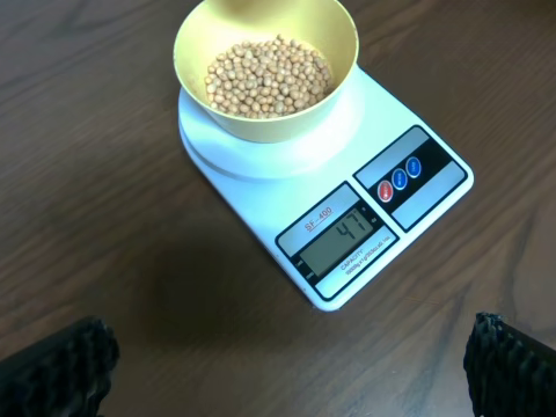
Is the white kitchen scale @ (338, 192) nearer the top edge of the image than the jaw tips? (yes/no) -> Yes
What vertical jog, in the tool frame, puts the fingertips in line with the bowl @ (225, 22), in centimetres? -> 7.4 centimetres up
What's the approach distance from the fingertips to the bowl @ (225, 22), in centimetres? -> 23.1 centimetres
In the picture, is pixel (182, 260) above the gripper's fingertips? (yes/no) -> Yes
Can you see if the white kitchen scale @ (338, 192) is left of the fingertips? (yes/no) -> No
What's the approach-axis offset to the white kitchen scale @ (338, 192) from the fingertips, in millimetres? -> 173 millimetres
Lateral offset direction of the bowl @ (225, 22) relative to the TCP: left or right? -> Left
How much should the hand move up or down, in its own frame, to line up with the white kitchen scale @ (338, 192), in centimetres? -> 3.4 centimetres down
